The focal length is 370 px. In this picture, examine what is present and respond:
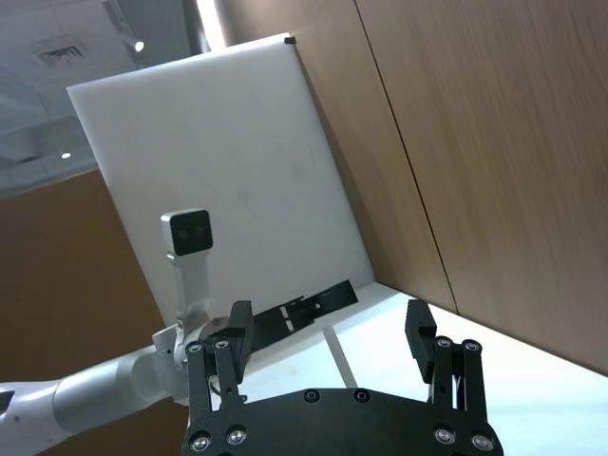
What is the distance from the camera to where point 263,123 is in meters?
0.923

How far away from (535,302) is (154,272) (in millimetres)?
754

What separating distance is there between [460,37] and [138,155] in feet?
2.287

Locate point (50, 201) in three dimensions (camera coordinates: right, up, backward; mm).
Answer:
(-547, 57, -793)

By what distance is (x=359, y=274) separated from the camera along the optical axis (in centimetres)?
102.2

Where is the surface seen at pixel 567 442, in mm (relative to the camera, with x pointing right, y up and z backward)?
(248, -203, -350)

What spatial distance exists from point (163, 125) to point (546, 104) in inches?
29.82

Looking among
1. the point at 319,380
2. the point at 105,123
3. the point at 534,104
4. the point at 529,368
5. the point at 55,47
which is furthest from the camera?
the point at 55,47

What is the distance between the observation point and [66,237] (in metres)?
0.806

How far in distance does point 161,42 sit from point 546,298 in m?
3.327

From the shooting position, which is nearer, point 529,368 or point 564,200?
point 564,200

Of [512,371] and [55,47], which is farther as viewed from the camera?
[55,47]

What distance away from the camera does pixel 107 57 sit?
289.8 centimetres

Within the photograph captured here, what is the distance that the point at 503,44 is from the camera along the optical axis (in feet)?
1.236

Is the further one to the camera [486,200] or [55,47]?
[55,47]

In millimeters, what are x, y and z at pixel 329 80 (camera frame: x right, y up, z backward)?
(52, 328, -824)

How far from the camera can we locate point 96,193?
820mm

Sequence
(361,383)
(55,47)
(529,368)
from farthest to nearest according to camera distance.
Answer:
1. (55,47)
2. (361,383)
3. (529,368)

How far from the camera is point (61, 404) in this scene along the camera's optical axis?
417mm

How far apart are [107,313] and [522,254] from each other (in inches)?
32.50

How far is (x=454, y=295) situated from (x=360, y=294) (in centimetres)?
33.5

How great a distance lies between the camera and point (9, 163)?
3.672 m

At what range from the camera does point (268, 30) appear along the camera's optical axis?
1105 millimetres
